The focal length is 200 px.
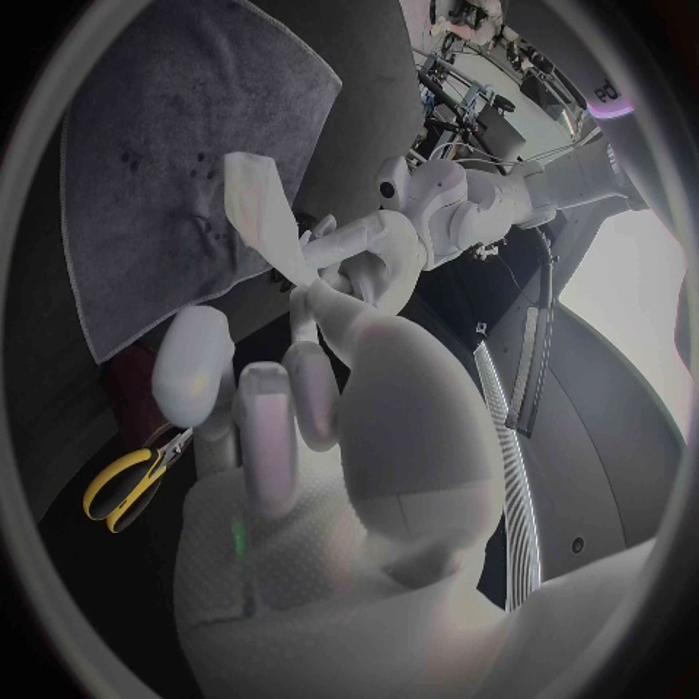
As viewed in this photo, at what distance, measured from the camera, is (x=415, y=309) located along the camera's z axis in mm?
1820

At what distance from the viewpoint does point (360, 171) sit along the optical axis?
38.3cm

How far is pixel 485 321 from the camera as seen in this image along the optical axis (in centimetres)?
191.8

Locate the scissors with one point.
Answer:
(133, 485)

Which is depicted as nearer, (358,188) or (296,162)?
(296,162)

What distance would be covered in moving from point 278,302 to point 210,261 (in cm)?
22.9

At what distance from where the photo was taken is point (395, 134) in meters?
0.381

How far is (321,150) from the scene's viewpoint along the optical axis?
259 millimetres

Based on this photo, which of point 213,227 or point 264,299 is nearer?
point 213,227

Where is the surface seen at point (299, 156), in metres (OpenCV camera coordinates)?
(-0.066, -0.229, 0.232)

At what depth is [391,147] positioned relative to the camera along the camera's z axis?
41.1 centimetres

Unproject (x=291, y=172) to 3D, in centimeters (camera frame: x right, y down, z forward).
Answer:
(-7.8, -21.2, 24.2)

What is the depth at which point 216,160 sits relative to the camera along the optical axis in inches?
5.68

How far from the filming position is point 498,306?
182.2 cm

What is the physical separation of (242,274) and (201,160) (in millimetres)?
166

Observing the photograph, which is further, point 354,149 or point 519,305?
point 519,305

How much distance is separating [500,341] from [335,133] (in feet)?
7.313

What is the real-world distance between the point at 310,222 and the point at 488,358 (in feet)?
6.993
